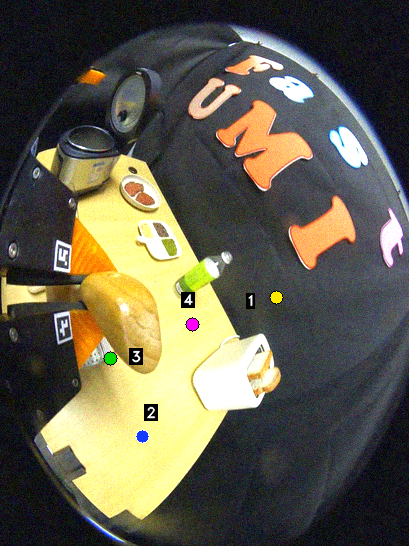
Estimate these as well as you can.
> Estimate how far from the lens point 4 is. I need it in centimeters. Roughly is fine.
51 cm
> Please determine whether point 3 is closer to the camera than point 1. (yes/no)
yes
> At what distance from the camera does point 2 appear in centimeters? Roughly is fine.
22 cm
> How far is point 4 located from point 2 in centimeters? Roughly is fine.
34 cm
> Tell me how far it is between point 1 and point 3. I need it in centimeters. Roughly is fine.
62 cm
